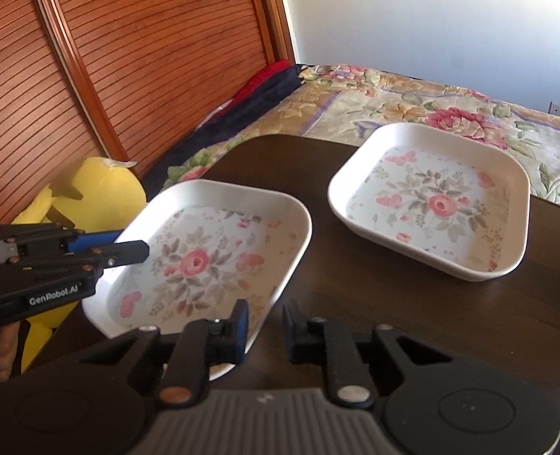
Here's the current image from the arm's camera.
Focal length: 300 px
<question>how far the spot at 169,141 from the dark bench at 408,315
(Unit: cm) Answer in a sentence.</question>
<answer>The segment joining the spot at 169,141 and the dark bench at 408,315 has a length of 79.3 cm.</answer>
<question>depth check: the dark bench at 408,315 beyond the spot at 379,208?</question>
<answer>No</answer>
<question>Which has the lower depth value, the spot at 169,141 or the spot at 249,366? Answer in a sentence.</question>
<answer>Of the spot at 169,141 and the spot at 249,366, the shallower in depth is the spot at 249,366.</answer>
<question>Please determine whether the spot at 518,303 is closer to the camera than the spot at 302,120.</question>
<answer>Yes</answer>
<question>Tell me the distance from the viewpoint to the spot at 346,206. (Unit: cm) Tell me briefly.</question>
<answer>The spot at 346,206 sits 22.0 cm from the camera.</answer>
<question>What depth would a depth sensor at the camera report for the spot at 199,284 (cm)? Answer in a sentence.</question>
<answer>The image puts the spot at 199,284 at a depth of 20.0 cm.</answer>
